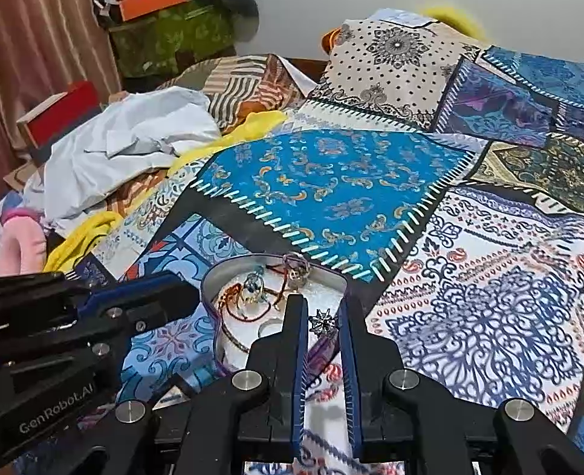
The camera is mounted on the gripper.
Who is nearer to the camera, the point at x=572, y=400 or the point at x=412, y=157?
the point at x=572, y=400
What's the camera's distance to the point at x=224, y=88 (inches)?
~40.6 inches
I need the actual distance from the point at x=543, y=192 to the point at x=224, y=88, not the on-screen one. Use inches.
~37.0 inches
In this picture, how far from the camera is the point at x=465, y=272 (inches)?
~10.5 inches
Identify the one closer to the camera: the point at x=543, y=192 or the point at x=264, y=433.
the point at x=264, y=433
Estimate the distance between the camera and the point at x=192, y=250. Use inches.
~12.3 inches
